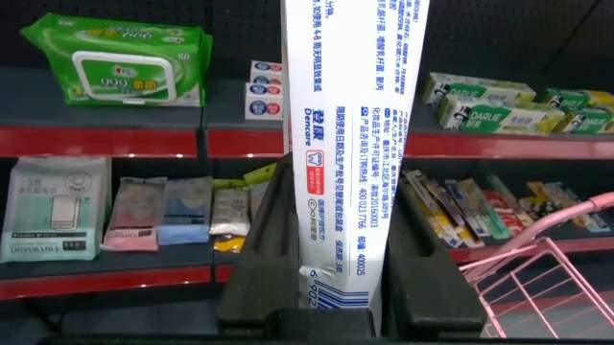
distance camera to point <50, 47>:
39.5 cm
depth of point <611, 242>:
102.4 cm
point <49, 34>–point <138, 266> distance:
53.4 cm
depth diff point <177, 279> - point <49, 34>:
38.0 cm
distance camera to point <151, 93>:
45.9 cm
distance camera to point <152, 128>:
45.6 cm
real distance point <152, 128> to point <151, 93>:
5.2 cm
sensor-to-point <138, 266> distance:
74.4 cm
